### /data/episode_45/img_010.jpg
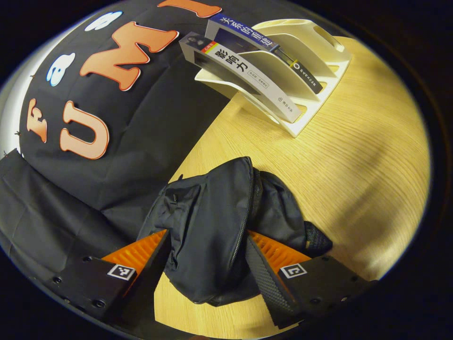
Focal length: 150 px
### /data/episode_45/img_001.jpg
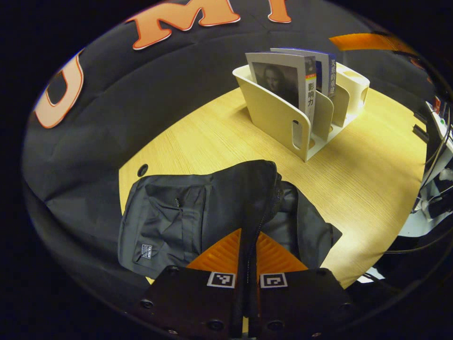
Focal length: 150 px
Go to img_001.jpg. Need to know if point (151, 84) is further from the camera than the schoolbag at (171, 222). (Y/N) Y
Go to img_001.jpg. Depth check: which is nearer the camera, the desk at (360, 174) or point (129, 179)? The desk at (360, 174)
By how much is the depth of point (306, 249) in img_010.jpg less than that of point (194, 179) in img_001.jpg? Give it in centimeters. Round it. 21 centimeters
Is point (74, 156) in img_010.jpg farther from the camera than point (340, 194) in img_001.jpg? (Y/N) Y
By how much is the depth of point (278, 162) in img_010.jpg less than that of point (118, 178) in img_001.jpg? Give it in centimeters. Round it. 30 centimeters
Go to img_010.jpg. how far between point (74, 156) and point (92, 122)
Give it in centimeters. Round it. 27 centimeters
